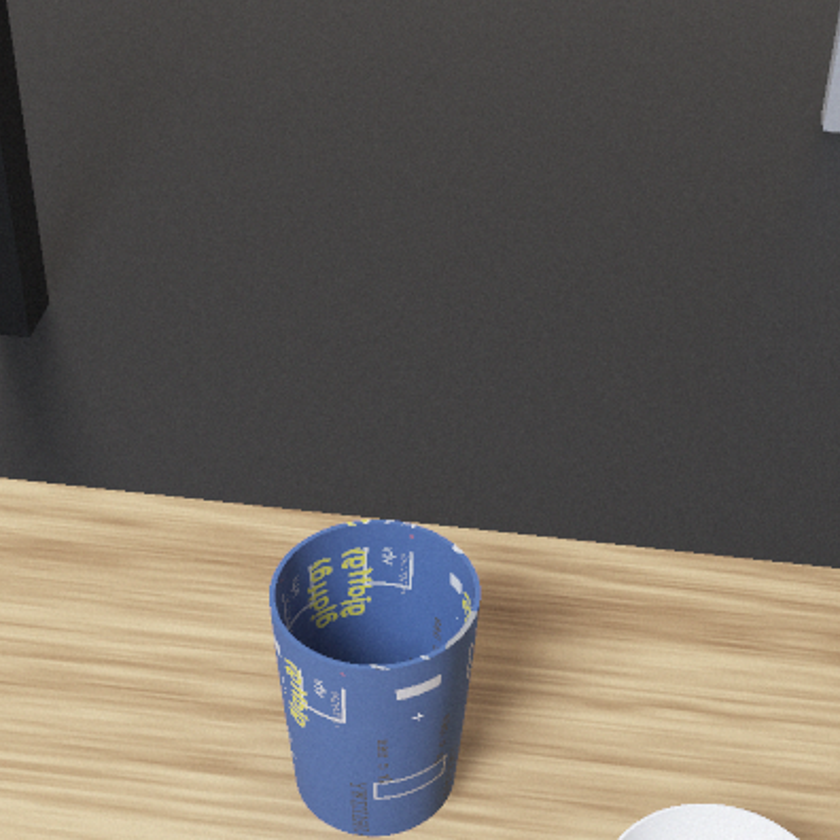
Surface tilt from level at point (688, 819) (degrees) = 75 degrees
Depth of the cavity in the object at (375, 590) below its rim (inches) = 4.8 inches
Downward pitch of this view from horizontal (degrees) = 39 degrees
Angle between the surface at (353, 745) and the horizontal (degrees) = 86 degrees
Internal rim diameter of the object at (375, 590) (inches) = 3.7 inches
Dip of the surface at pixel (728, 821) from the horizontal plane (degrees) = 75 degrees
